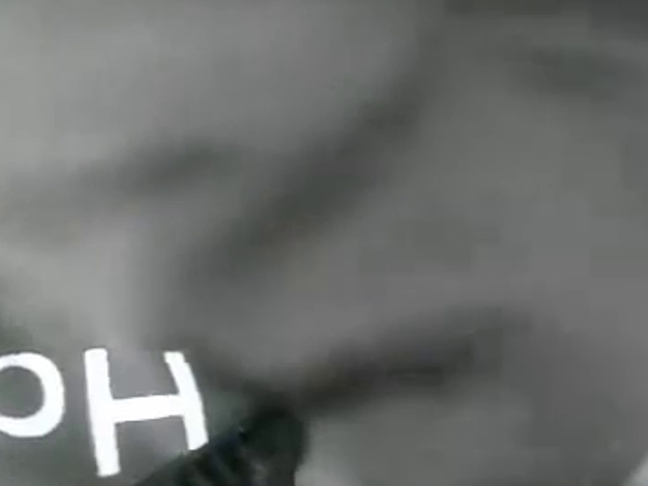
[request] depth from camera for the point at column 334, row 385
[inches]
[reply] roughly 4.8 in
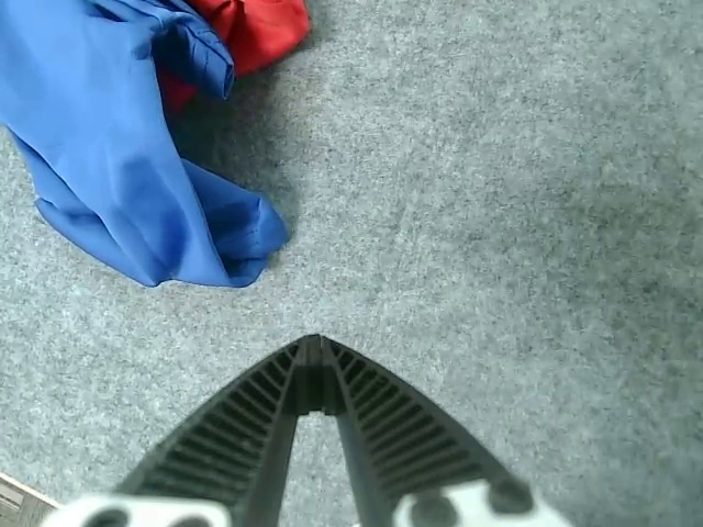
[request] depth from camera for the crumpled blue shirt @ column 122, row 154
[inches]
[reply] roughly 8.7 in
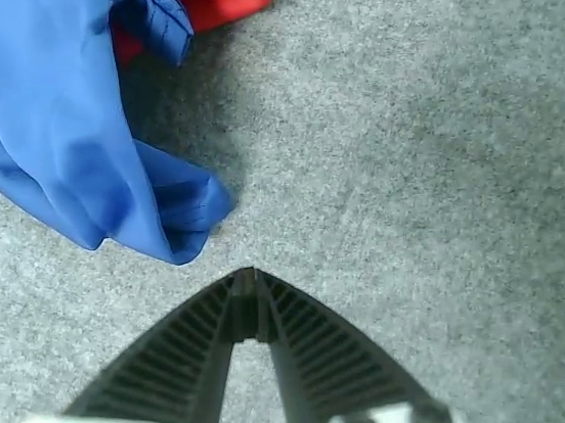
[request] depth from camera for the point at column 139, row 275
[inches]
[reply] roughly 10.8 in
